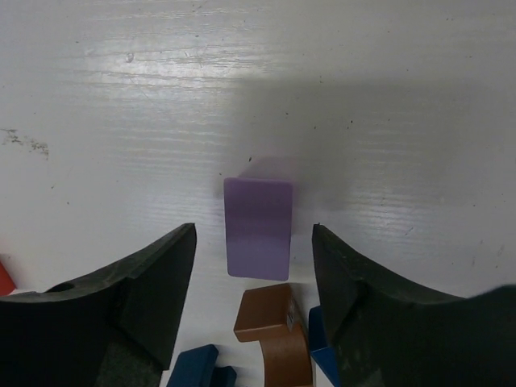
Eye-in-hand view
To grasp the pale purple block at (x=256, y=203), the gripper must open about 3 centimetres.
Between the pale purple block at (x=256, y=203) and the brown-orange block at (x=268, y=318), the nearer to the camera turns out to be the pale purple block.
